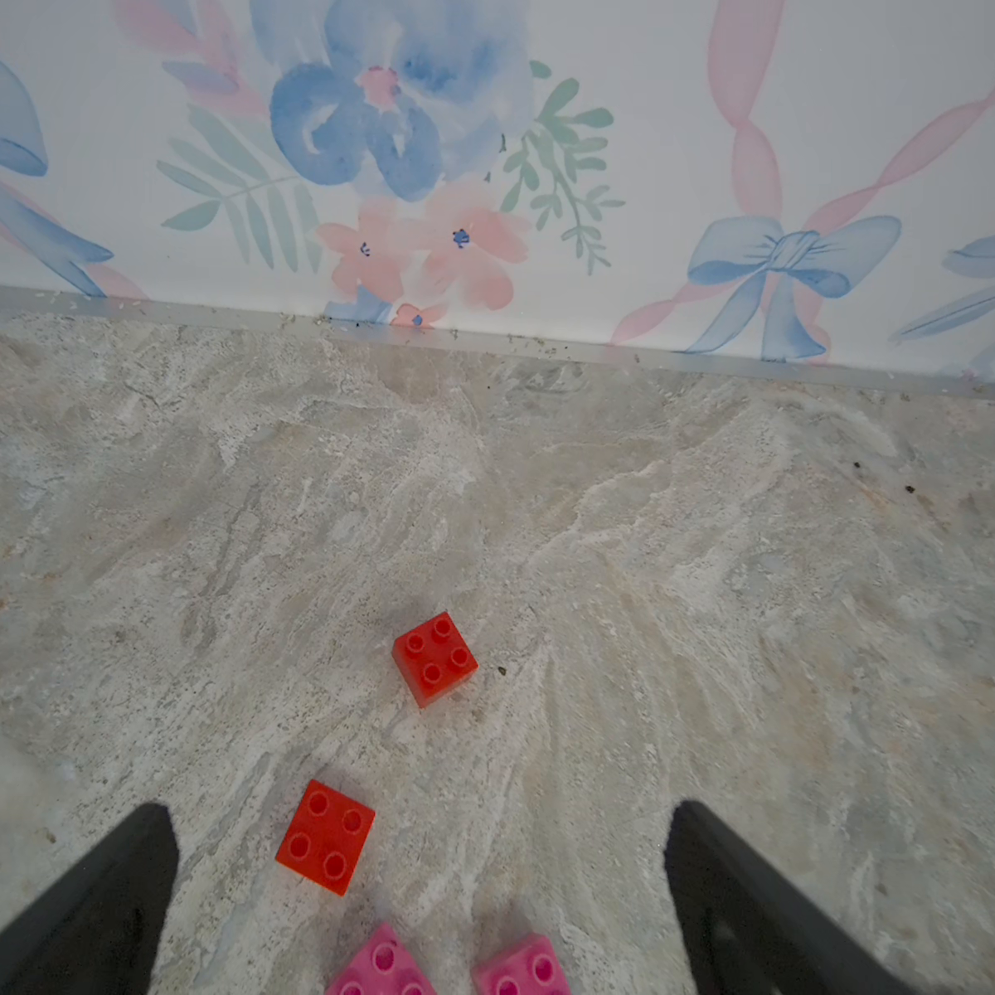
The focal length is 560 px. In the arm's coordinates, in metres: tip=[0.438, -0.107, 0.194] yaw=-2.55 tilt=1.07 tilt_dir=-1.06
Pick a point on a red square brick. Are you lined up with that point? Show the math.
Red square brick: at (327, 837)
Spot straight below the gripper: (370, 874)
Gap right in the picture ≈ -0.020 m
Gap up in the picture ≈ 0.011 m
Picture right, in the arm's axes = (cos(yaw), sin(yaw)) = (cos(-2.55), sin(-2.55)) = (-0.830, -0.558)
Picture up, in the arm's axes = (-sin(yaw), cos(yaw)) = (0.558, -0.830)
Move = gap right × picture right + gap up × picture up = -0.020 × (-0.830, -0.558) + 0.011 × (0.558, -0.830) = (0.023, 0.002) m
Target = tip + move = (0.438, -0.107) + (0.023, 0.002) = (0.461, -0.105) m
Length of the move = √(0.023² + 0.002²) = 0.023 m
Lined up (within 0.02 m)? 0.023 ≥ 0.02, so no
